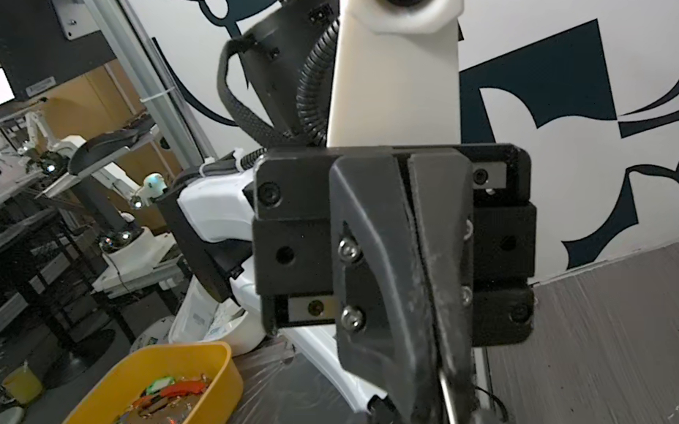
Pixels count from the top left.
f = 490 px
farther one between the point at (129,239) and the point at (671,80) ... point at (129,239)
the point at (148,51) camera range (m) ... 0.655
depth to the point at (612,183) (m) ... 0.647
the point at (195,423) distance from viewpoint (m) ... 0.686
